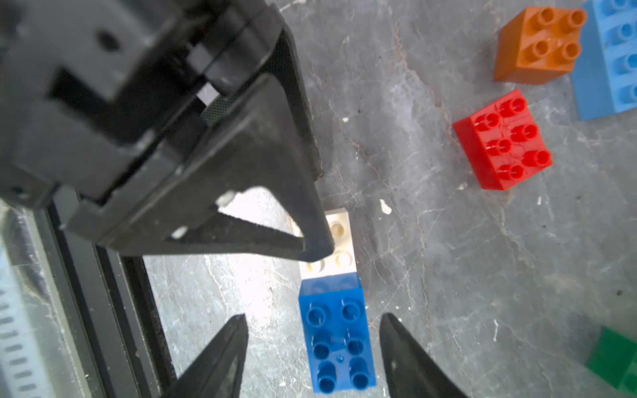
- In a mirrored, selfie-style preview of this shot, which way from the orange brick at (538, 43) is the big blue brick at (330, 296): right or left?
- right
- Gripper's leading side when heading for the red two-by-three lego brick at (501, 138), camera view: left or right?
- right
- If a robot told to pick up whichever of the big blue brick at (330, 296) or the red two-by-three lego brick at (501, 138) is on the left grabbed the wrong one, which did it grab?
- the red two-by-three lego brick
